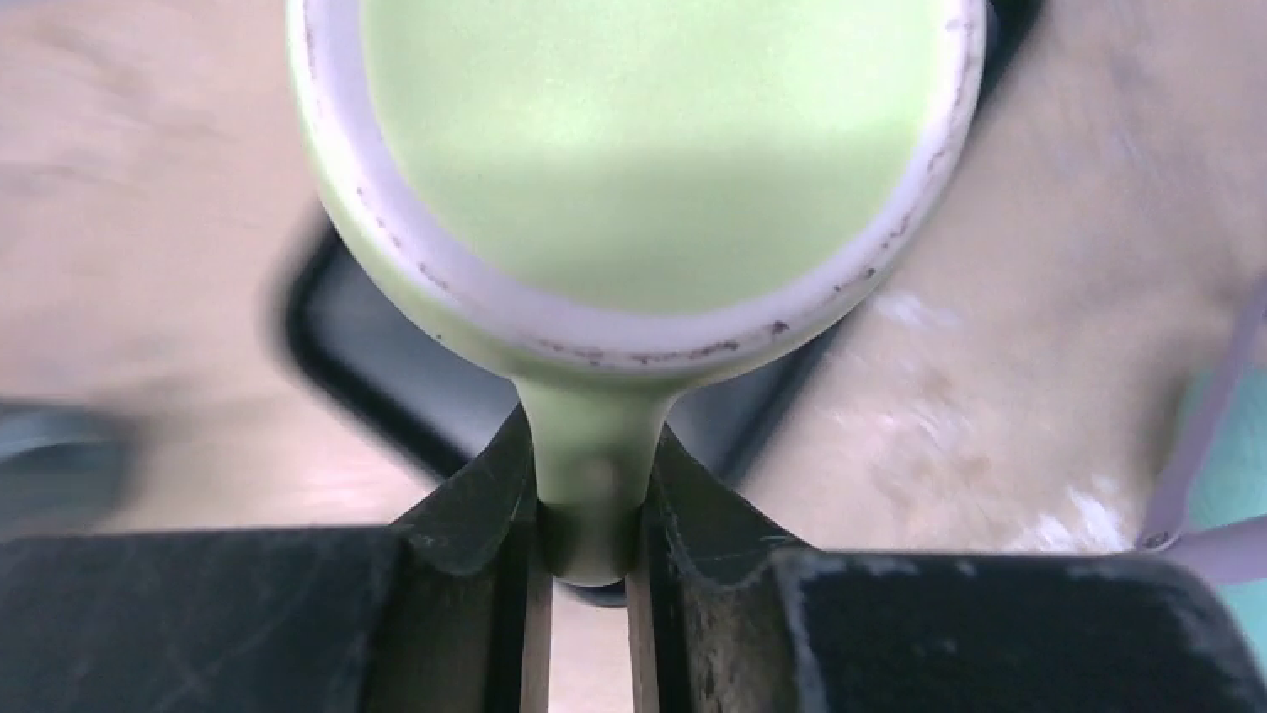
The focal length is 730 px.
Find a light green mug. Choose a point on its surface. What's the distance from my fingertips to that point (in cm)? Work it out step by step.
Where the fingertips would meet: pixel (587, 448), depth: about 14.8 cm
Light green mug: pixel (634, 93), depth: about 7.5 cm
Forward = object depth - fingertip depth = 7.5 - 14.8 = -7.3 cm
Right of the fingertips: about 0.6 cm
Down from the fingertips: about -4.9 cm
Total distance = sqrt(forward^2 + right^2 + down^2) = sqrt((-7.3)^2 + 0.6^2 + (-4.9)^2) = 8.8 cm
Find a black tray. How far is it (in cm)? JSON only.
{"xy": [437, 405], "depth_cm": 36.0}
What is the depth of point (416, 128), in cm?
7.3
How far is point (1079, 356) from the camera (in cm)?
30.2
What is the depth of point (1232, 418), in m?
0.257
